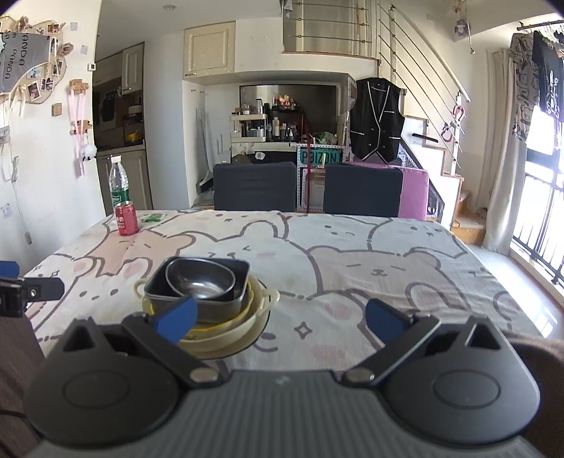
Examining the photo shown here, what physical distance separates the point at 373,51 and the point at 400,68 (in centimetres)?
27.6

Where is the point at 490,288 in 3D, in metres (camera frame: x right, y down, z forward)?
(0.461, 0.108, 0.434)

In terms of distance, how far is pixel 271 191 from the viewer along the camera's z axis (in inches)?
47.02

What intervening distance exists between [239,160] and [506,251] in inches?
115.48

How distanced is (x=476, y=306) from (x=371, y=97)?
6.387 ft

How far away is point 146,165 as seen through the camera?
90.09 inches

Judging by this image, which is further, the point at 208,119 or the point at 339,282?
the point at 208,119

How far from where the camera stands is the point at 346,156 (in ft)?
6.866

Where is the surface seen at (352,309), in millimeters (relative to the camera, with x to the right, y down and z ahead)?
(120, 118, 422)

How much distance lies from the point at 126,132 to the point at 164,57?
896mm

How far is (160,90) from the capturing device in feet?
6.332

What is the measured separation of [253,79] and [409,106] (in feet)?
4.748

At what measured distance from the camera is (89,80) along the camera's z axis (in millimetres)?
927

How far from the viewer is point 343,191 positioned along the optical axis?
1.223 meters

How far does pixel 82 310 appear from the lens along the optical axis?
37.8cm

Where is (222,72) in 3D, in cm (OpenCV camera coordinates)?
(-50.3, -141.5, 184.5)

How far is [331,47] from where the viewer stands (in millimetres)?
1915

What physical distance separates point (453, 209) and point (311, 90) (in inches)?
72.79

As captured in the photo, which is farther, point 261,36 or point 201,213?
point 261,36

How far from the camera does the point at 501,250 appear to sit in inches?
81.35

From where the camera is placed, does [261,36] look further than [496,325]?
Yes

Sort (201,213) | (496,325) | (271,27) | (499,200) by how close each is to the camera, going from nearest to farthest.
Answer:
1. (496,325)
2. (201,213)
3. (271,27)
4. (499,200)

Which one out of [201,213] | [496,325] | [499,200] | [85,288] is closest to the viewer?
[496,325]
